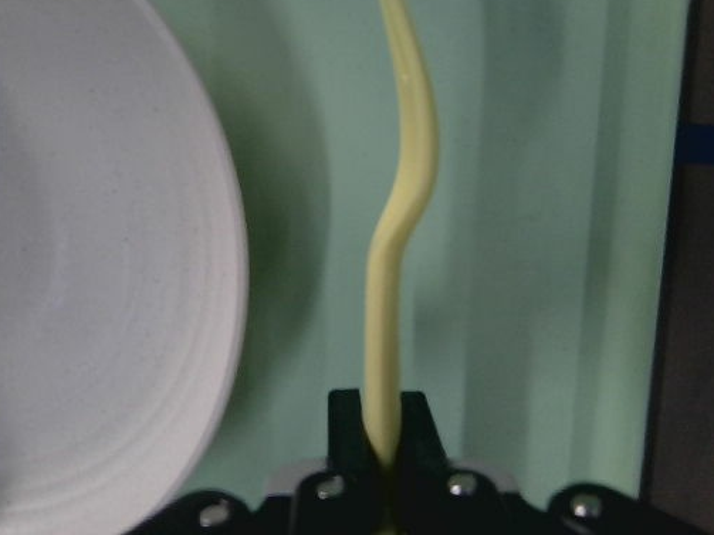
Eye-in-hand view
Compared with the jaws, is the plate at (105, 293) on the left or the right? left
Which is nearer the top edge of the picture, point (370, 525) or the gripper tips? the gripper tips
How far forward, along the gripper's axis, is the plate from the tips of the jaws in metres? 0.031
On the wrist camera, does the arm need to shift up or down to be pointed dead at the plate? up
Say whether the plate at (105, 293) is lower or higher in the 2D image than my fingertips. higher
